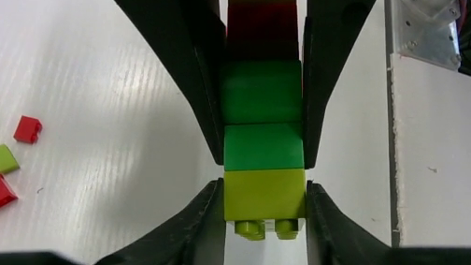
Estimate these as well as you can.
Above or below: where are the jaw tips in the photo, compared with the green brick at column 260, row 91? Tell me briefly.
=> The jaw tips appear below the green brick at column 260, row 91 in the photo.
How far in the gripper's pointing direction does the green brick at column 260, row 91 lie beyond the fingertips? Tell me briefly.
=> About 26 mm.
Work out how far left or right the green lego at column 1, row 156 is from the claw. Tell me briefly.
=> Should be 170 mm left.
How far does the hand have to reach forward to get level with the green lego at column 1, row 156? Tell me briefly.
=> Looks like 62 mm.
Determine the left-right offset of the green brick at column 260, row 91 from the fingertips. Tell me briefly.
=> From here, 2 mm left.
